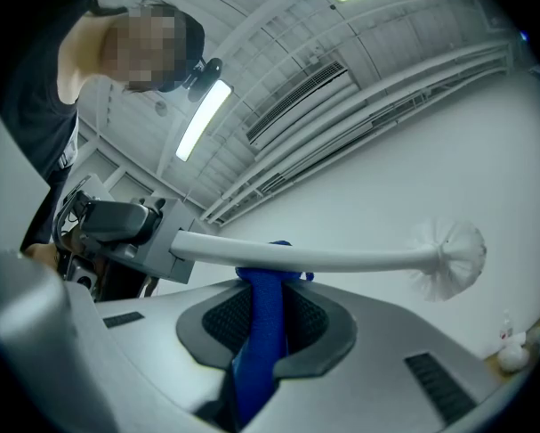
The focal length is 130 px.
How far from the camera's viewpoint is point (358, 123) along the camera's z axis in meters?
1.067

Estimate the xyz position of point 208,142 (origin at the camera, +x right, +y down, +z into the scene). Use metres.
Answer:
(-0.892, -1.067, 1.689)

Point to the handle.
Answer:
(310, 252)

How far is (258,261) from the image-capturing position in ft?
0.320

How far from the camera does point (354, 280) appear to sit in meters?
0.730

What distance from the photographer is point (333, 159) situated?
132.5 cm

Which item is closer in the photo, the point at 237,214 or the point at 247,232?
the point at 247,232

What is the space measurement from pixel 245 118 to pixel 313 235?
1.540 meters

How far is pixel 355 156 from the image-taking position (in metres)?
1.223

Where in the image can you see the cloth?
(260, 334)

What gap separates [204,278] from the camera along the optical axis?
7.241 ft

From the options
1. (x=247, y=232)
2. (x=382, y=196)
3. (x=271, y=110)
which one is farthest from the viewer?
(x=247, y=232)

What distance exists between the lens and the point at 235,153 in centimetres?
184.0

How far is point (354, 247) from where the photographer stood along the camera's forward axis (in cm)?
84.2

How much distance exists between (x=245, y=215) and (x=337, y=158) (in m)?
1.688

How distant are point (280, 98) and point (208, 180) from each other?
5.868 feet

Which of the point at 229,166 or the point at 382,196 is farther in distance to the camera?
the point at 229,166

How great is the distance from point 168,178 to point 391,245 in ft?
10.911

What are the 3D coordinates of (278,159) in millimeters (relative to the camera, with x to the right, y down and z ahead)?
(111, -711, 1604)
